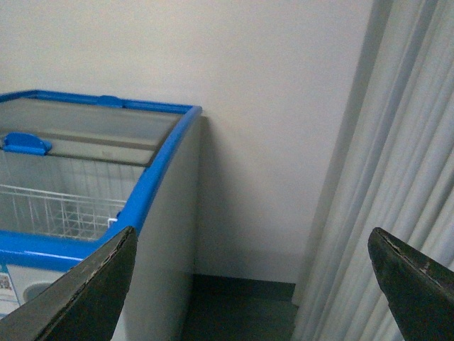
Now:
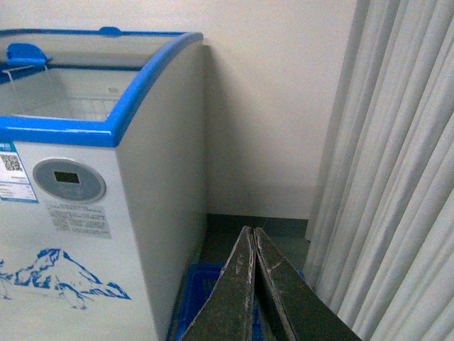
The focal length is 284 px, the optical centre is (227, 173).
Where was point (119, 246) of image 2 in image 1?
out of view
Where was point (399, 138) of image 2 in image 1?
hidden
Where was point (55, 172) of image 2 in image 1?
hidden
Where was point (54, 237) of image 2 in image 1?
out of view
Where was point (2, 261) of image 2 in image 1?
out of view
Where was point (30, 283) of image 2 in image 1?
out of view
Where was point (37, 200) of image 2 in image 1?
hidden
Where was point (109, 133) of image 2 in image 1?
hidden
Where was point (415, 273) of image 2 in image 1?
out of view
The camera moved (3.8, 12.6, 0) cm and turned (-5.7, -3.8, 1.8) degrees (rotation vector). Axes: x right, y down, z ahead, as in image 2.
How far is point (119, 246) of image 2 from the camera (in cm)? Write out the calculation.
In image 1: out of view, so can't triangulate
Depth ≈ 46.7 cm
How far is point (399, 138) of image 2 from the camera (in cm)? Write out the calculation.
In image 1: hidden, so can't triangulate
Depth ≈ 45.5 cm
